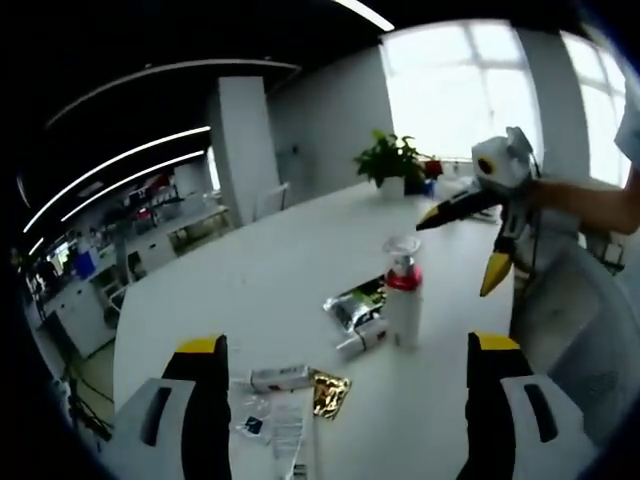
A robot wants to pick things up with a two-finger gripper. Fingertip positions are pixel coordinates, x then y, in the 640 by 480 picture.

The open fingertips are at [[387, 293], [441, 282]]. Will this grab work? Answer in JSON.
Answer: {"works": false, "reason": "misses"}

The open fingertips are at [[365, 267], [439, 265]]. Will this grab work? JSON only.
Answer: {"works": true}

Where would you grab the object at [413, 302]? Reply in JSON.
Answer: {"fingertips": [[375, 269], [429, 268]]}

